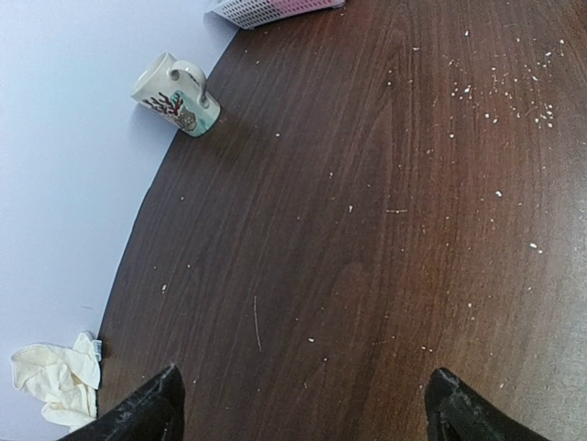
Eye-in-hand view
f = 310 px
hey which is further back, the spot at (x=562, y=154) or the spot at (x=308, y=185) the spot at (x=308, y=185)
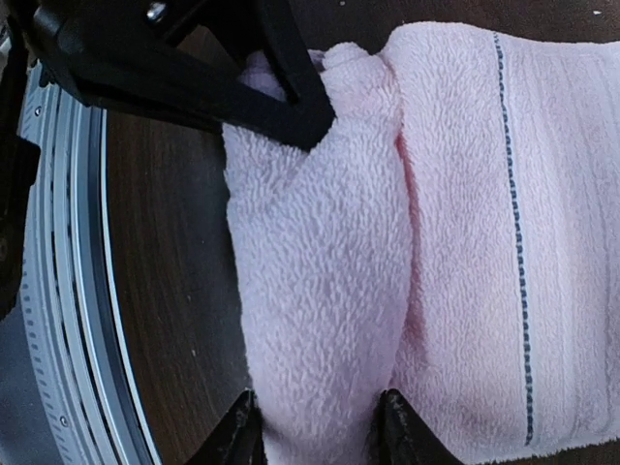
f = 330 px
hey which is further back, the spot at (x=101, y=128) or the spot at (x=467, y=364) the spot at (x=101, y=128)
